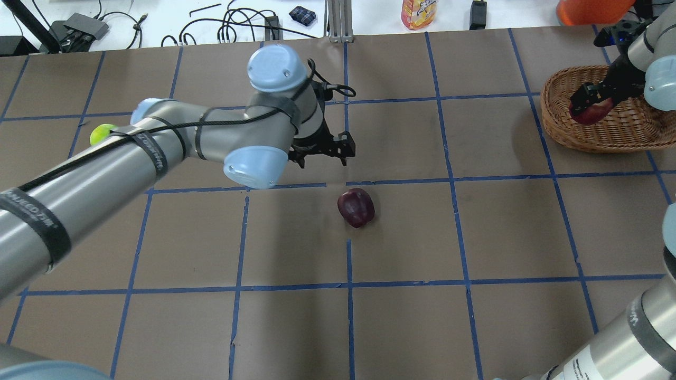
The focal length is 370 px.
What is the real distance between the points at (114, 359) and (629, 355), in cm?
85.3
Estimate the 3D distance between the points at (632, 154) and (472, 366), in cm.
62.8
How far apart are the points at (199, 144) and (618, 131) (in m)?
0.943
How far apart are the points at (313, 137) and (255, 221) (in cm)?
31.9
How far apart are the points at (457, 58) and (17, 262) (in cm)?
102.6
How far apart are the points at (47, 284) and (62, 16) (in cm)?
100.7
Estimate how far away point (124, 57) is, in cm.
109.8
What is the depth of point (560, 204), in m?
0.836
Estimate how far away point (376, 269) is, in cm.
79.7
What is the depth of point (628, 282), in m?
0.759
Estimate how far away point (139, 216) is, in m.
0.876
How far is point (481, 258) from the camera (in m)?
0.795
